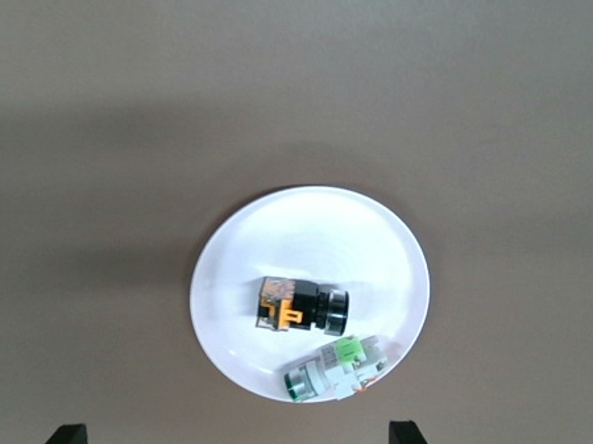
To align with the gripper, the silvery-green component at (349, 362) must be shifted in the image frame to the left.
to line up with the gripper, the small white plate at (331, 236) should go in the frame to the left.
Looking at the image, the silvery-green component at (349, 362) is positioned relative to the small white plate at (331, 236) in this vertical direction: down.
